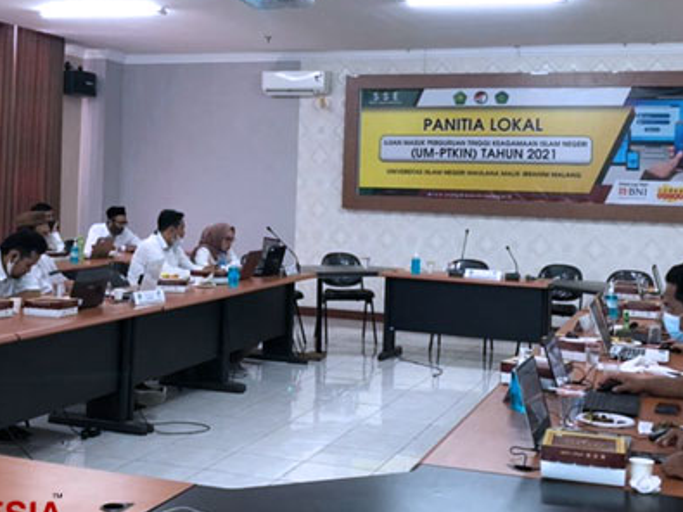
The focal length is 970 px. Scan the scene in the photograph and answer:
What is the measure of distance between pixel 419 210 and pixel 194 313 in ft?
12.8

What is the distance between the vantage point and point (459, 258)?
933cm

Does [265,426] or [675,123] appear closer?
[265,426]

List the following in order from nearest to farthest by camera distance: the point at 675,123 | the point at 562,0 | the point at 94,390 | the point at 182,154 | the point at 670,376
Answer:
1. the point at 670,376
2. the point at 94,390
3. the point at 562,0
4. the point at 675,123
5. the point at 182,154

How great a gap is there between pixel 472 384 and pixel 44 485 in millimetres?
5079

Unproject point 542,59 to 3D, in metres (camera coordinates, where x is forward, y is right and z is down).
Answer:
(8.95, 1.84, -1.80)

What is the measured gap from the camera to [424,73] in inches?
368

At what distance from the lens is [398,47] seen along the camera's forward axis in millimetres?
9236

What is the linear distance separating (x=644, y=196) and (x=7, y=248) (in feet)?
19.0

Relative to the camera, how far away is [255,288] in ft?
21.6

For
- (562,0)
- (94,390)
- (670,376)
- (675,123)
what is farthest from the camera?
(675,123)

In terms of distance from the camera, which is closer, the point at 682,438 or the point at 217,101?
the point at 682,438

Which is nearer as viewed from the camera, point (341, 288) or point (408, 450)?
point (408, 450)

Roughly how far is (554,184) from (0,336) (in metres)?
6.07

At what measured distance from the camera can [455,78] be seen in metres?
9.22

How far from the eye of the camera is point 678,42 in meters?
8.44

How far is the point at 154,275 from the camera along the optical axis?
7225mm

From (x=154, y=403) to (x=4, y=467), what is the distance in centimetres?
373

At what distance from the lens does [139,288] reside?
6.42 meters

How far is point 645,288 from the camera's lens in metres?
7.39

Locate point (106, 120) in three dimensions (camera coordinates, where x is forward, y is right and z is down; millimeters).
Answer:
(10218, -2522, -1456)

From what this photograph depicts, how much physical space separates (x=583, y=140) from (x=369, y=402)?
3842mm

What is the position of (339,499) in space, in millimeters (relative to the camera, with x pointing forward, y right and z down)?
(2173, -5, 544)
